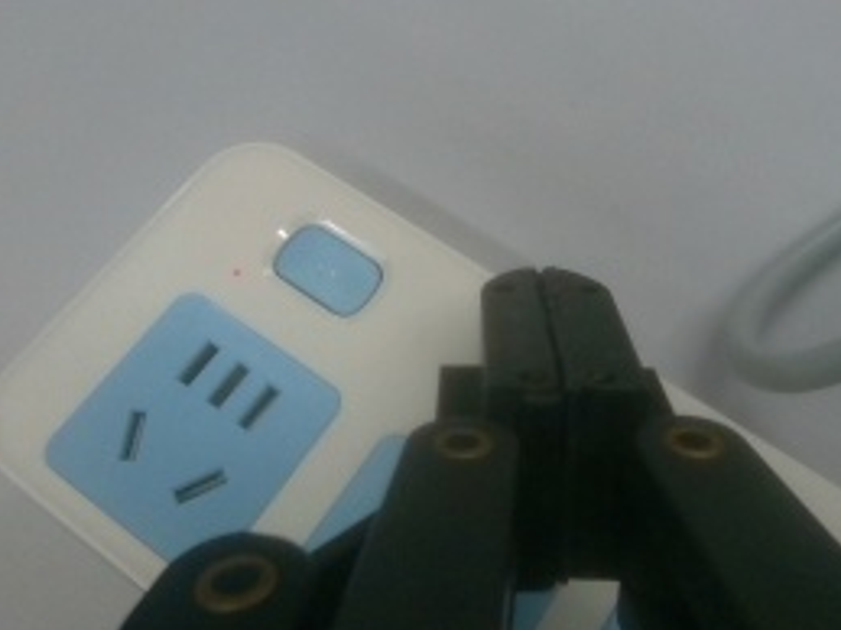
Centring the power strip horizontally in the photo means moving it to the right.
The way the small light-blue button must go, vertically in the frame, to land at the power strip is down.
